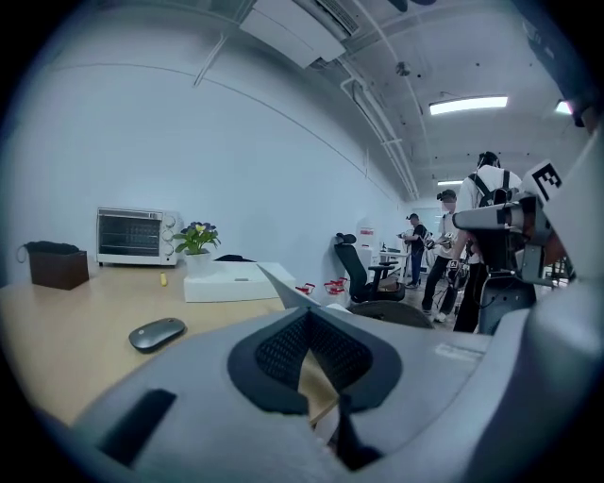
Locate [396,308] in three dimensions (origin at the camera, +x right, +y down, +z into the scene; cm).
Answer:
(44.2, 33.7, 57.9)

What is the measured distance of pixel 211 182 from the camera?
31.96 inches

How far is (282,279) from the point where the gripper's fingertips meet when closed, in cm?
32.6

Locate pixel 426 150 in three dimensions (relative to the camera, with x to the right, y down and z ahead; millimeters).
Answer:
(3283, -2423, 2800)

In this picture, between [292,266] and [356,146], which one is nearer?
[292,266]

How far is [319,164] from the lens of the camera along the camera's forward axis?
1480 mm

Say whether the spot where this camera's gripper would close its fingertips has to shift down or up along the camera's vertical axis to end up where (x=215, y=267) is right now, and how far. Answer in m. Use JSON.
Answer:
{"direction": "down", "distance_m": 0.041}

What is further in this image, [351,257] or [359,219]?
[359,219]

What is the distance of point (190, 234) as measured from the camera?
0.300m

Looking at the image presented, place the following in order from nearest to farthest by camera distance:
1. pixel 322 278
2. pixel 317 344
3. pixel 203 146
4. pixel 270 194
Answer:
pixel 317 344
pixel 203 146
pixel 270 194
pixel 322 278

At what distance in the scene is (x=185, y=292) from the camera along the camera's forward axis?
11.32 inches

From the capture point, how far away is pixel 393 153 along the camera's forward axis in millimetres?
2211

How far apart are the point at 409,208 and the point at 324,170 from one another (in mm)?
4354

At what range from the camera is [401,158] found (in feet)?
7.841

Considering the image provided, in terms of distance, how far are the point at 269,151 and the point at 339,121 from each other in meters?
1.419

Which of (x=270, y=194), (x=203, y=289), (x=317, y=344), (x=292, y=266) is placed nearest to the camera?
(x=317, y=344)

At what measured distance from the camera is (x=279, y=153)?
1.137 metres

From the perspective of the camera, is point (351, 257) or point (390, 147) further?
point (390, 147)

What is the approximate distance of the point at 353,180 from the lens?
6.487 feet

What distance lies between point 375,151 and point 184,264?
3484 millimetres

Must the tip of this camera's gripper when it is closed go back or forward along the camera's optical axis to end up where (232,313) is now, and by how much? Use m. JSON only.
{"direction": "forward", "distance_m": 0.183}

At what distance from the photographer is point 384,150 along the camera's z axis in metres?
3.001

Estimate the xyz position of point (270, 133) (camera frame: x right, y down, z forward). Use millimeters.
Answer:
(-302, -920, 1052)

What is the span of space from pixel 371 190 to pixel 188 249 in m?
2.773

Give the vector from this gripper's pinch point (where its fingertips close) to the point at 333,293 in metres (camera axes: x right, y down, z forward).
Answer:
(0.237, 0.419, 1.064)

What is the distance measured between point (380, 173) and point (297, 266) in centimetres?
282.3

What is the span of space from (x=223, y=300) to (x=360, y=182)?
2.353m
